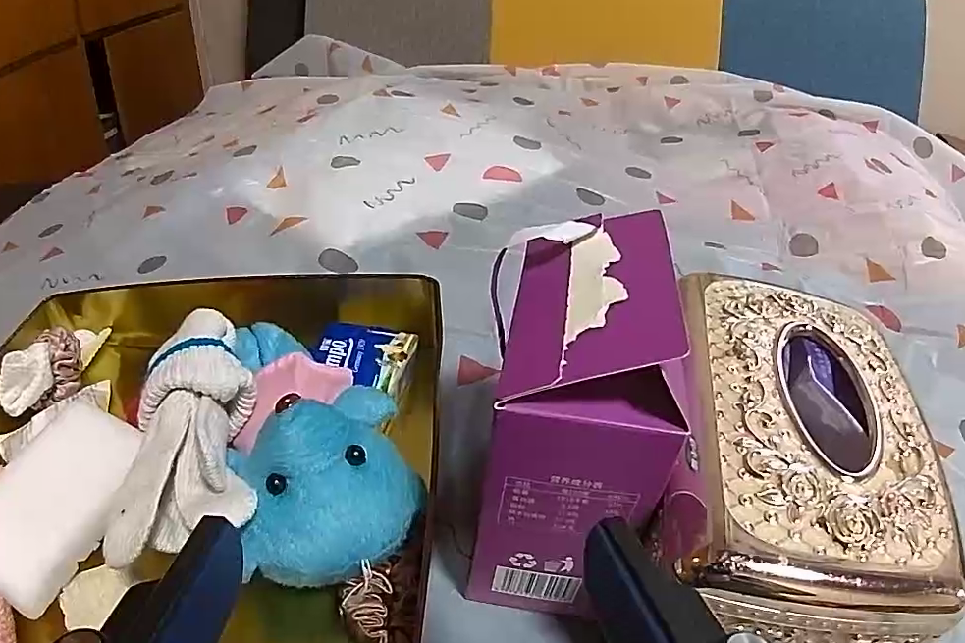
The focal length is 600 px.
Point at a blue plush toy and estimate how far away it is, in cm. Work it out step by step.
Pixel: (335, 488)
Edges: (300, 401), (346, 579)
Apparent size = sqrt((346 - 300)^2 + (579 - 401)^2) = 184 px
Real size: about 6.8 cm
Depth = focal length * real size / apparent size = 600 * 6.8 / 184 = 22.2 cm
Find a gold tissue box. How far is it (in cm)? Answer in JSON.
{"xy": [815, 527], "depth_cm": 14.6}
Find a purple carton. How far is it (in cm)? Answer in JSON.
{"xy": [591, 435], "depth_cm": 16.7}
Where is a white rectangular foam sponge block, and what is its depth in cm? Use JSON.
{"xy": [34, 523], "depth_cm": 20.5}
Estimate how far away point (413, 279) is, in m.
0.34
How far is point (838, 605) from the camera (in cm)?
13.6
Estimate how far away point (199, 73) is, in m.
1.45
